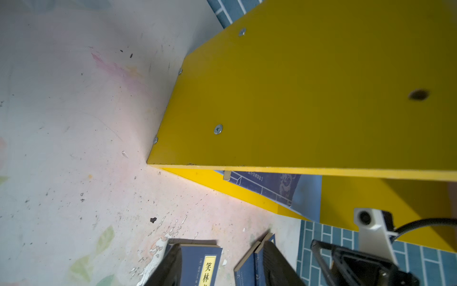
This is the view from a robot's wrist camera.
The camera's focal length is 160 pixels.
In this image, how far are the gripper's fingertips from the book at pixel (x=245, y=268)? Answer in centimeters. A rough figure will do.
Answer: 40 centimeters
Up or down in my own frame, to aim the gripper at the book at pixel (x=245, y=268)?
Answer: down
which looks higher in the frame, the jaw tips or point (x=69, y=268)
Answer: the jaw tips
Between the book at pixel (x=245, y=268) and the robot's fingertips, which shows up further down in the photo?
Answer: the book at pixel (x=245, y=268)
